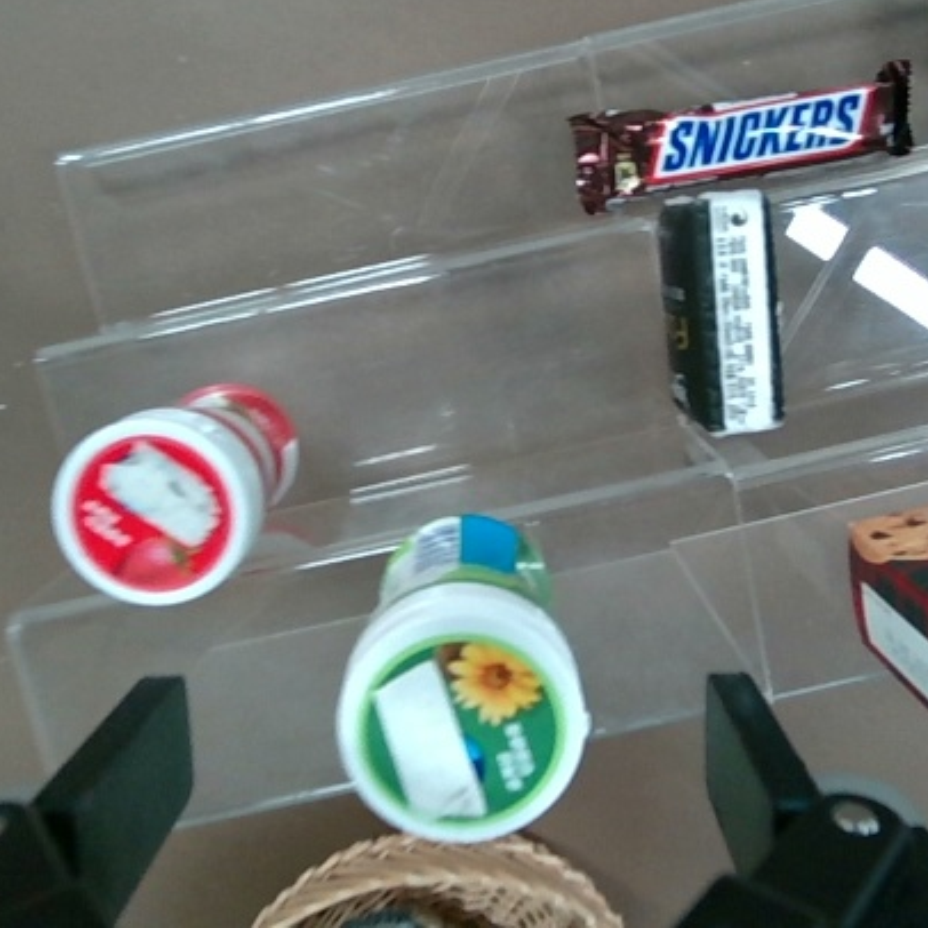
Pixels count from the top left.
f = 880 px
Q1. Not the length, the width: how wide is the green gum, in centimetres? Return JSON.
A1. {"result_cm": 5.3}

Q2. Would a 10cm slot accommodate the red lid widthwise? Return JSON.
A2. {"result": true}

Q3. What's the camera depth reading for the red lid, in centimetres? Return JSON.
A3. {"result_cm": 24.4}

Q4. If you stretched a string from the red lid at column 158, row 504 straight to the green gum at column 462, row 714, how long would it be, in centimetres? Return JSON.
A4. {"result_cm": 11.0}

